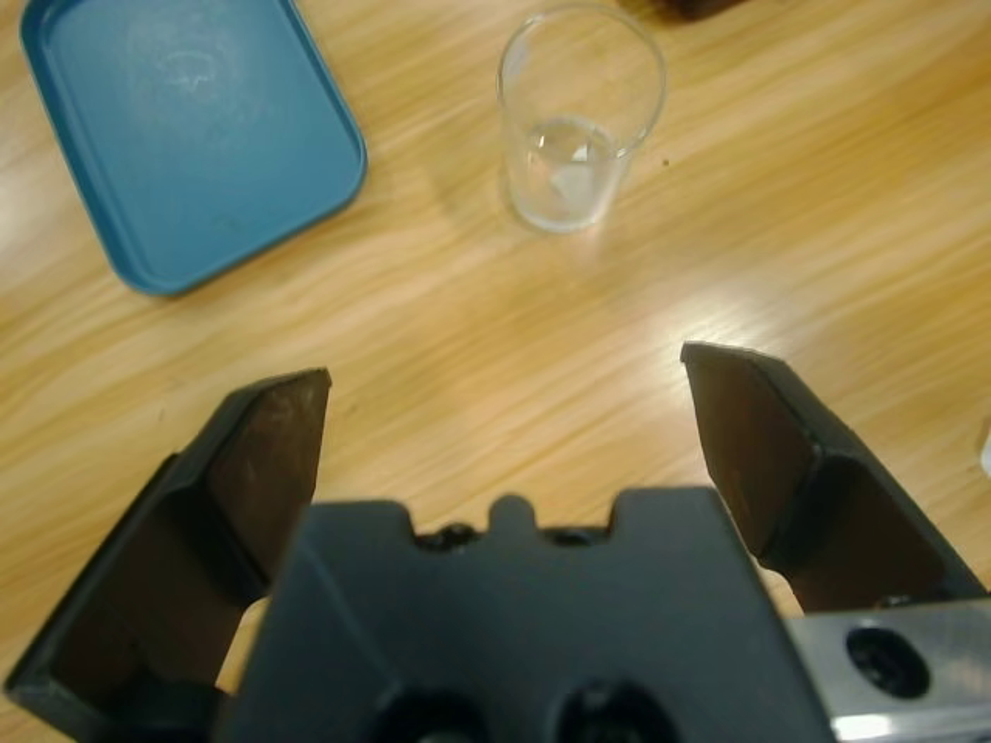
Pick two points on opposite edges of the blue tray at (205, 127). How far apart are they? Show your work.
Actual size ≈ 17.6 cm
Edges: (68, 163), (317, 52)
Size in the image = √((317 - 68)² + (163 - 52)²) = 273 px
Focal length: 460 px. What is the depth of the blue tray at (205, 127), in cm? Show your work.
Depth = focal length · actual size / size in the image = 460 · 17.6 / 273 = 29.7 cm
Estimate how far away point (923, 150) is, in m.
0.270
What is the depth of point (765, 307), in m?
0.272
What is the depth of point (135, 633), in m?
0.061
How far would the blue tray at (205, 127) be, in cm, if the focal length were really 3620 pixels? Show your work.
Depth = focal length · actual size / size in the image = 3620 · 17.6 / 273 = 233.4 cm
